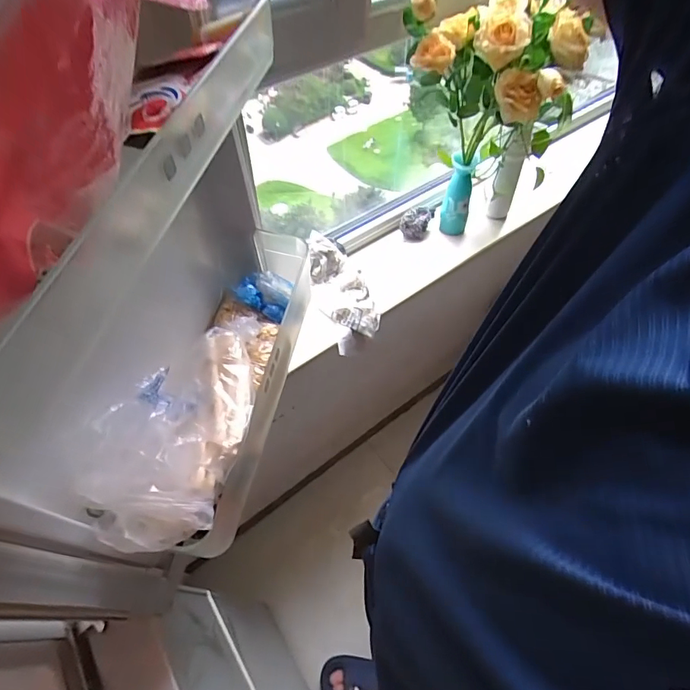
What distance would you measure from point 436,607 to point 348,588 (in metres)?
1.191

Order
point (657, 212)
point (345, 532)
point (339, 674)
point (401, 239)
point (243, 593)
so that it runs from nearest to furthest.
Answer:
point (657, 212) < point (401, 239) < point (339, 674) < point (243, 593) < point (345, 532)

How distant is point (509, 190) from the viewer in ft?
3.082

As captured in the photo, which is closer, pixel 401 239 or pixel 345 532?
pixel 401 239

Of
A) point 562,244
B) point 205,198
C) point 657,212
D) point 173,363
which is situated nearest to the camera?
point 657,212

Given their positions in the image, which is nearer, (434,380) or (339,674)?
(339,674)

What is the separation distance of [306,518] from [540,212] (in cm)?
112.9

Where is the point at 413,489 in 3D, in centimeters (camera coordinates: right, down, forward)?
(6.0, 12.7, 37.4)

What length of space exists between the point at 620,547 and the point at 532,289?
0.175 metres

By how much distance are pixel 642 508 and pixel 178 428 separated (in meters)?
0.355

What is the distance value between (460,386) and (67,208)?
0.298 m

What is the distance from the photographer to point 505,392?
28.2cm

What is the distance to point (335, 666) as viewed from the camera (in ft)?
3.750

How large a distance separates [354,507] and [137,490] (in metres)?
1.174

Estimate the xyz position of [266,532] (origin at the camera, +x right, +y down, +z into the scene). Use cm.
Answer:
(-24.8, 59.6, 135.3)

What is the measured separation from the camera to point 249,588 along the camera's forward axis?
1.256 m

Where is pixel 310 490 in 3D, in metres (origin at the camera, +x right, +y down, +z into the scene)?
(-0.114, 0.485, 1.415)

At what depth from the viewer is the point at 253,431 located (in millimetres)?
470

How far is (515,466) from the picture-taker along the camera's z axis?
9.46 inches

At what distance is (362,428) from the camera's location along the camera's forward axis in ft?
4.640

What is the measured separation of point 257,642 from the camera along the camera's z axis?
1.178 metres

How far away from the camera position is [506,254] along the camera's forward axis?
104.6 cm

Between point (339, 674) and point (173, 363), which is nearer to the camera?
point (173, 363)
